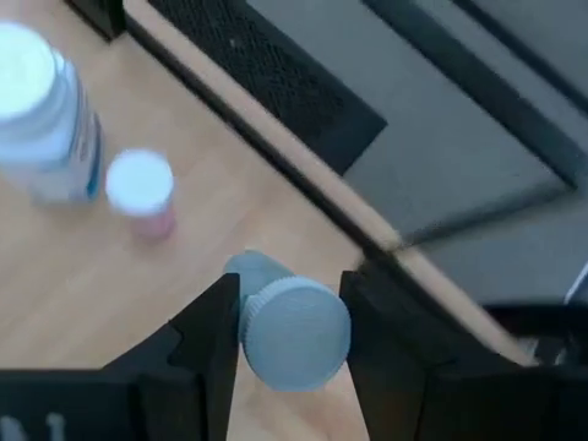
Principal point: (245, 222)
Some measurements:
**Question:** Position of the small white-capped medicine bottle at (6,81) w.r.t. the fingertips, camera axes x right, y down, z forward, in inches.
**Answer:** [-3.8, -2.6, 1.1]

